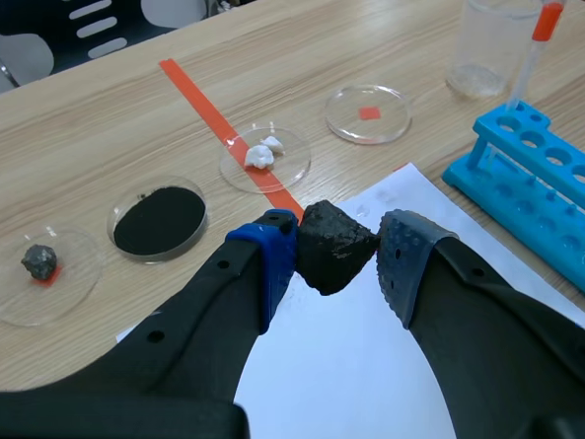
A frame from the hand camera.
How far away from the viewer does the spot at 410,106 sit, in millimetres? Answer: It's 433 millimetres away.
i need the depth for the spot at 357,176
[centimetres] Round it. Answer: The spot at 357,176 sits about 38 centimetres away.
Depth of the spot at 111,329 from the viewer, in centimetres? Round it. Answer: Somewhere near 30 centimetres.
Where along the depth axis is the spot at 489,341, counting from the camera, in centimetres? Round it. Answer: Estimated at 9 centimetres.
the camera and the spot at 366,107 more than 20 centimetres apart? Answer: Yes
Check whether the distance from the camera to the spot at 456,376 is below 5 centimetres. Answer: No
